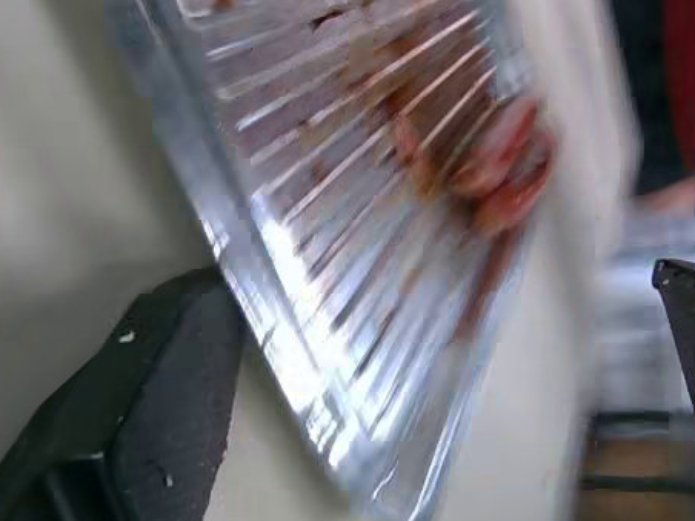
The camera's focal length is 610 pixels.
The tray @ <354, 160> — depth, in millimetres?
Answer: 148mm
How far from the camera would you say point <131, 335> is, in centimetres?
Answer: 7.7cm
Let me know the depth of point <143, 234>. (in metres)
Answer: 0.089m
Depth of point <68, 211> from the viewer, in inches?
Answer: 3.2in
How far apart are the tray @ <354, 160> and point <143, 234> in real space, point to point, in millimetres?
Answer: 70mm
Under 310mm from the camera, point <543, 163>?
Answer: yes
